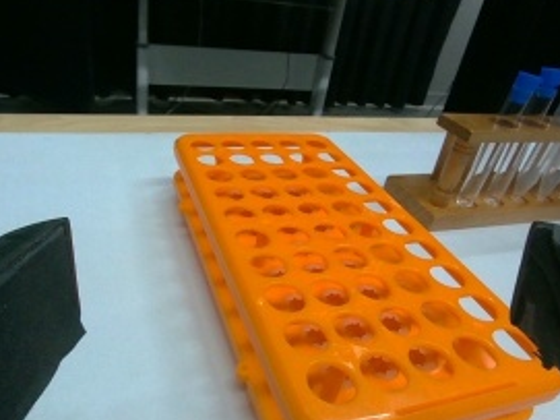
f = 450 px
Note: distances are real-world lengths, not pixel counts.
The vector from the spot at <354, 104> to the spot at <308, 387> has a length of 258.0 centimetres.
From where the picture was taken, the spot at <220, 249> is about 22.5 centimetres away.
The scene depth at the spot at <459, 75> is 160.3 centimetres.
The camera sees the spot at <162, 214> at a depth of 32.1 centimetres.
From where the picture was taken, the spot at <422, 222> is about 36.9 centimetres away.
